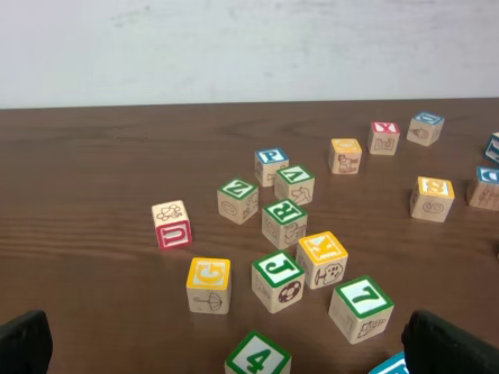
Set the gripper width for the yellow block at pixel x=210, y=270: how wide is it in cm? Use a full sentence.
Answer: The width across the yellow block at pixel x=210, y=270 works out to 3.0cm.
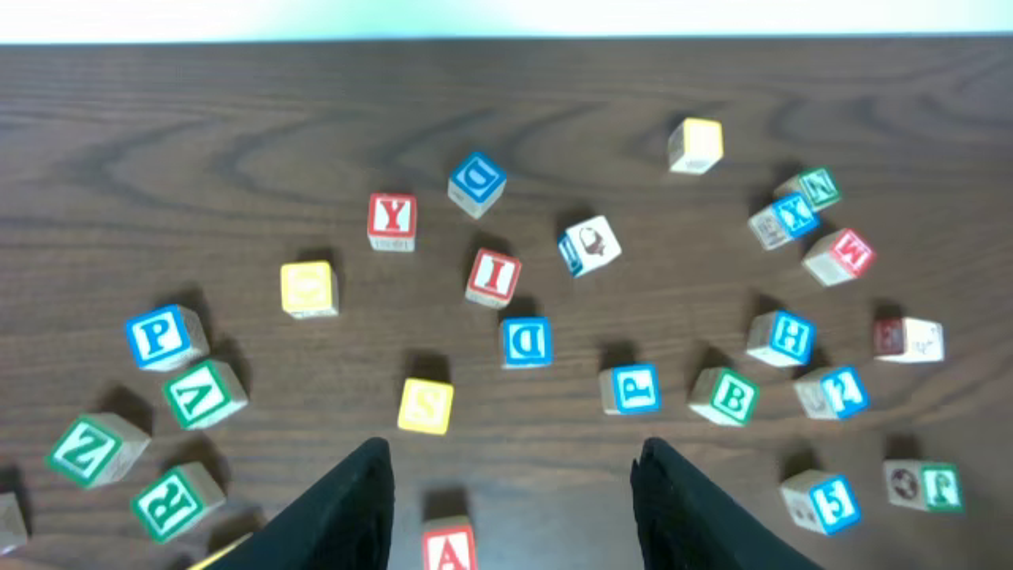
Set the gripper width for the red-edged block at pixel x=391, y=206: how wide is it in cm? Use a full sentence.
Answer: The width across the red-edged block at pixel x=391, y=206 works out to 3.0cm.
